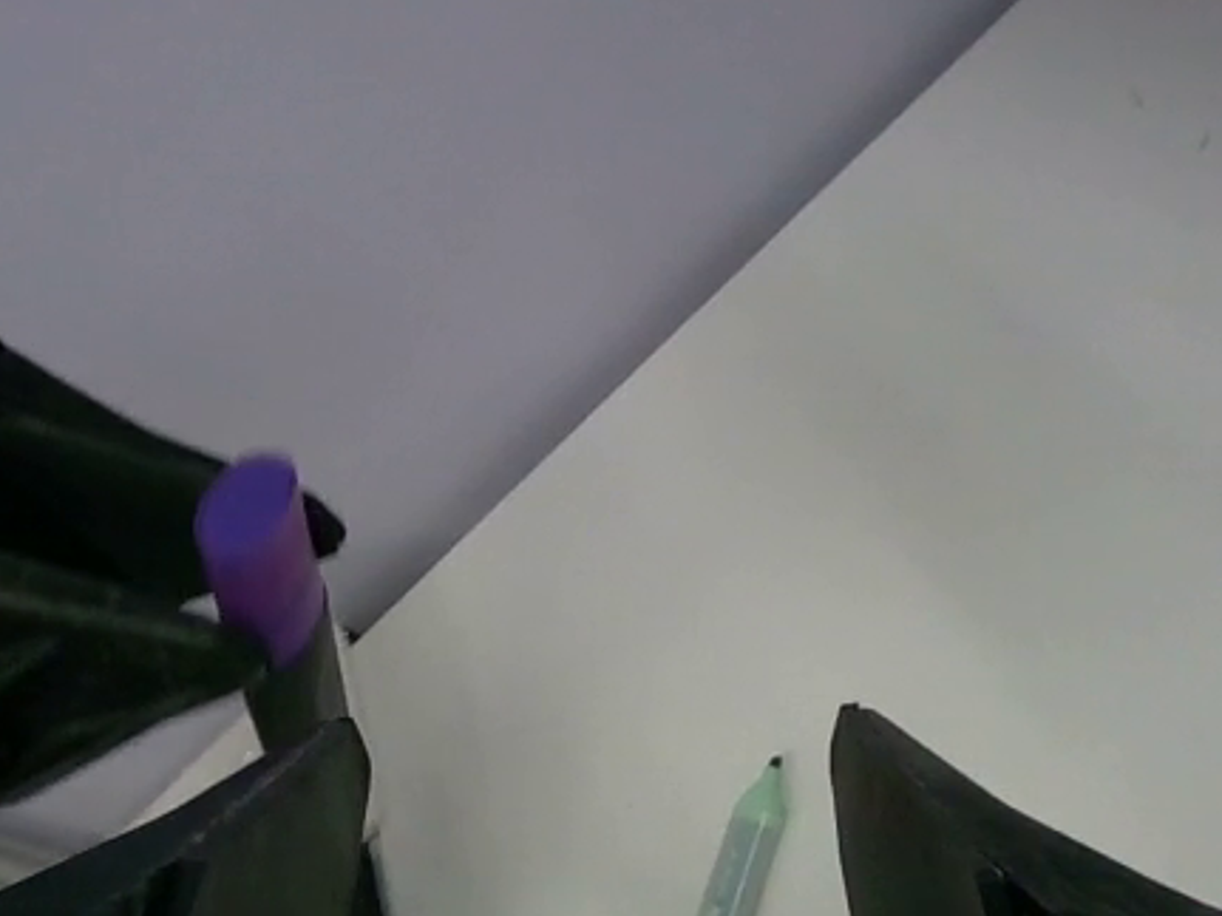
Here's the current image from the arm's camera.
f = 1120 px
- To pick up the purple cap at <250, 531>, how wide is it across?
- 0.7 in
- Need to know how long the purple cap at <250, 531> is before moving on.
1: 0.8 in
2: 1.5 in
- 2
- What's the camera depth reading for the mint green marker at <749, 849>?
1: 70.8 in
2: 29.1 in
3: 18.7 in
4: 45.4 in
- 3
